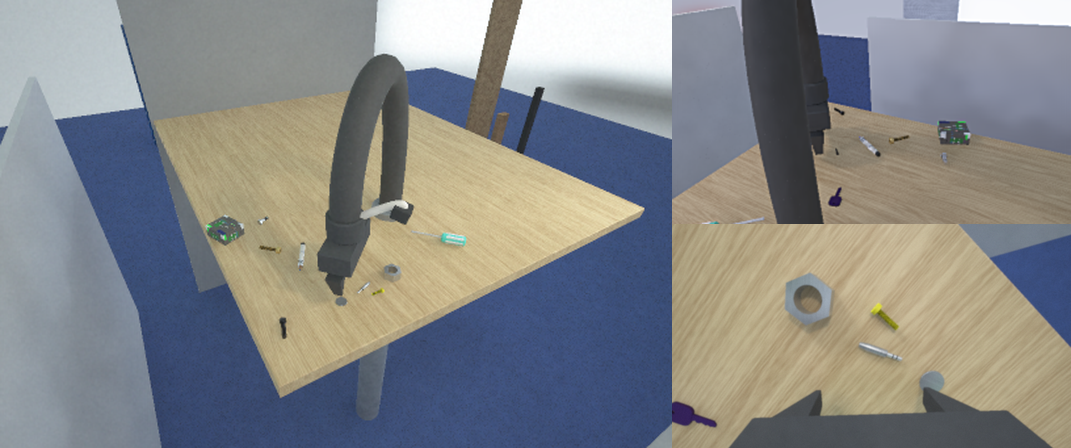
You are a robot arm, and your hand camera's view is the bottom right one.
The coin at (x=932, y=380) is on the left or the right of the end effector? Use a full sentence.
Horizontally, the coin at (x=932, y=380) is offset from the gripper to the right.
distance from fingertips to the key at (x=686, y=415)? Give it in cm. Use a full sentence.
The distance separating the key at (x=686, y=415) from the fingertips is 17.2 cm.
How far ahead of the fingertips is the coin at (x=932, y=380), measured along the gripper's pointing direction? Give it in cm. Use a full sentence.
For the fingertips to be even with the coin at (x=932, y=380), the arm must advance 0.6 cm.
